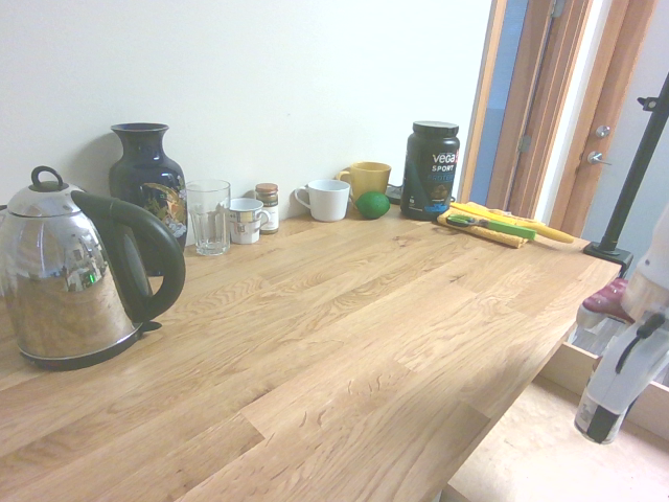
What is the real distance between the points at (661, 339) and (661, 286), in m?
0.053
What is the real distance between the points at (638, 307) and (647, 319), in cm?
1.4
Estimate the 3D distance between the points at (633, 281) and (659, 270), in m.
0.033
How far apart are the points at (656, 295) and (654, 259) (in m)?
0.035
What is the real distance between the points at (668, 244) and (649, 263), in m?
0.030
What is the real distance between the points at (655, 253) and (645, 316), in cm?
6.5
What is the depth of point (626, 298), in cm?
44.1
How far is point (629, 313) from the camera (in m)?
0.434
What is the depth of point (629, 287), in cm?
43.9
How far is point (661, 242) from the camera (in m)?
0.400
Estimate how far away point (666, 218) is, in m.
0.396
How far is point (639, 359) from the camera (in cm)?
38.6
